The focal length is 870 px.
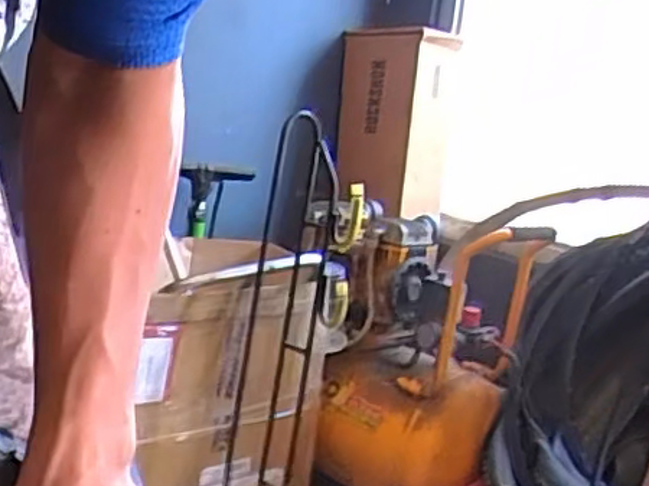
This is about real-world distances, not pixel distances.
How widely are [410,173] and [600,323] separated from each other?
0.560 metres

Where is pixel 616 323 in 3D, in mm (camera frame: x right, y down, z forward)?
(503, 139, 1503)

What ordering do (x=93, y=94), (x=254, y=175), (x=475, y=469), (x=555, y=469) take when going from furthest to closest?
1. (x=254, y=175)
2. (x=475, y=469)
3. (x=555, y=469)
4. (x=93, y=94)

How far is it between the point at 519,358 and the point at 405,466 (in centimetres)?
30.5

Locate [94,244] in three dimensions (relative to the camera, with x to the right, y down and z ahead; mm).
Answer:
(-116, 1, 440)

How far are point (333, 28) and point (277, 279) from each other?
77.8 cm

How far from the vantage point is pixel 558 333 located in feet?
5.158

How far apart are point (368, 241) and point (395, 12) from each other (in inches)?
25.86

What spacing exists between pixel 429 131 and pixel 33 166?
59.21 inches

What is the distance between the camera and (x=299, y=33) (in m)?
1.827

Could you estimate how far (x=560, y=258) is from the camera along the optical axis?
1.721 metres

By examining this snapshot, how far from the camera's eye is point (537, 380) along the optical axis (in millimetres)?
1549

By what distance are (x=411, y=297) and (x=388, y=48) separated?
60.6cm

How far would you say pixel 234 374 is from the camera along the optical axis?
1366 mm

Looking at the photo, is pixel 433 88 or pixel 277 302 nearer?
pixel 277 302

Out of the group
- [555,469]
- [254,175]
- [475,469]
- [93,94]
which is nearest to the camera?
[93,94]

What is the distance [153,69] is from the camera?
44.2cm

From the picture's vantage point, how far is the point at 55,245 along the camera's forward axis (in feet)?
1.462

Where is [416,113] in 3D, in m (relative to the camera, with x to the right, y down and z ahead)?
(0.204, -0.289, 1.931)

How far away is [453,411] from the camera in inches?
59.48

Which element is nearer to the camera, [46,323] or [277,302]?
[46,323]

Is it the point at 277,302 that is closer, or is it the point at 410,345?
the point at 277,302

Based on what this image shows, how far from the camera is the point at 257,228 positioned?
5.650 ft
